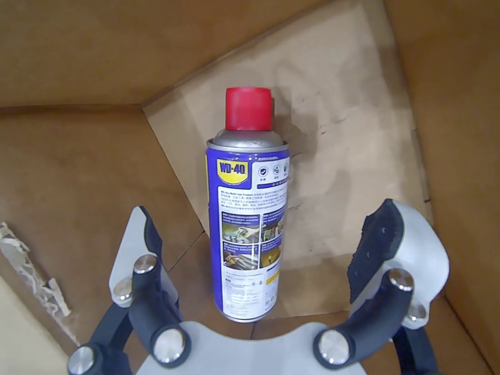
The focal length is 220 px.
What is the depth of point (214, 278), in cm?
19.2
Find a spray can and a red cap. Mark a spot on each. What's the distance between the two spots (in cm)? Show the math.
Spray can: pixel (247, 157), depth ≈ 14.2 cm
Red cap: pixel (249, 105), depth ≈ 14.4 cm
Gap in the image plane ≈ 3.5 cm
Depth gap = 14.4 - 14.2 = 0.2 cm
Total distance = sqrt(gap in the image plane^2 + depth gap^2) = sqrt(3.5^2 + 0.2^2) = 3.5 cm
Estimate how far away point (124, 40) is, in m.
0.105
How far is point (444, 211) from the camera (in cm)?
16.0
